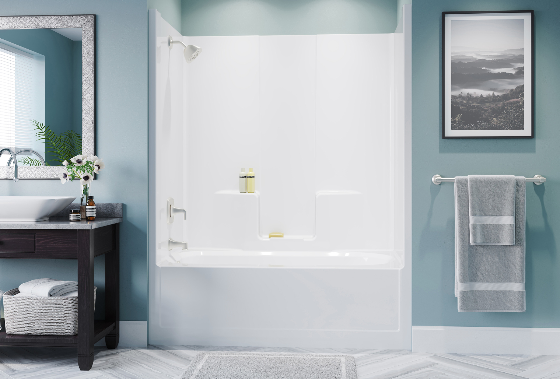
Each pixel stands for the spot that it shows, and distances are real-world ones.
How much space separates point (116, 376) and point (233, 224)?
3.94ft

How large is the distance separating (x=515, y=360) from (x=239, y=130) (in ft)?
7.11

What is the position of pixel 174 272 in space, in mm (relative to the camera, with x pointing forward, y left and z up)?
(2242, 600, -475)

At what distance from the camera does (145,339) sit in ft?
7.29

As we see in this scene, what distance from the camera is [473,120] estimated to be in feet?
6.93

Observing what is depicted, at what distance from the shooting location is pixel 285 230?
285 cm

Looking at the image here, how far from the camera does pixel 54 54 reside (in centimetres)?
225

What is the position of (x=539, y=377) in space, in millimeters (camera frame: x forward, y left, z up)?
(1875, -1240, -897)

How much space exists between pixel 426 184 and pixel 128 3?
194 centimetres

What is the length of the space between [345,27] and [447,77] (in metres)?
0.96

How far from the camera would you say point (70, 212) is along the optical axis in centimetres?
214

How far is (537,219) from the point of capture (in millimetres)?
2117

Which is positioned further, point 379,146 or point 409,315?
point 379,146

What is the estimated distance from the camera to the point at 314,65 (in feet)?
9.16

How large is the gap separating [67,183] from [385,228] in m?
2.04

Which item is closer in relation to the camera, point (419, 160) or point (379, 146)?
point (419, 160)

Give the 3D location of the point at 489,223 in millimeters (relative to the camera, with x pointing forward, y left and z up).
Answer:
(2033, -1082, -175)

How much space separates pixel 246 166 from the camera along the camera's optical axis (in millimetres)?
2854

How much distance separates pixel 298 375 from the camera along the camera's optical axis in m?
1.88

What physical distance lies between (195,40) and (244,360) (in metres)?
2.15

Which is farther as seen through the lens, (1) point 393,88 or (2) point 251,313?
(1) point 393,88
